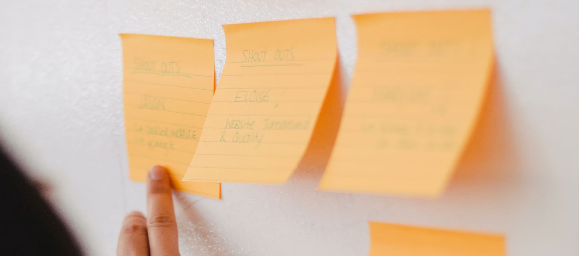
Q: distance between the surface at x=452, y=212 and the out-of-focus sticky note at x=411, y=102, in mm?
71 mm
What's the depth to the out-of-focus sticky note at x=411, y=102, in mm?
285 mm
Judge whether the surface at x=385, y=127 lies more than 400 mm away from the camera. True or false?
false
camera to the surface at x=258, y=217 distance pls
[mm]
377 mm
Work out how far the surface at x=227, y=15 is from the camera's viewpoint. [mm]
365 mm
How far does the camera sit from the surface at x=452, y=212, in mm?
303 mm
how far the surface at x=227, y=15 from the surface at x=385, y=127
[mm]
145 mm
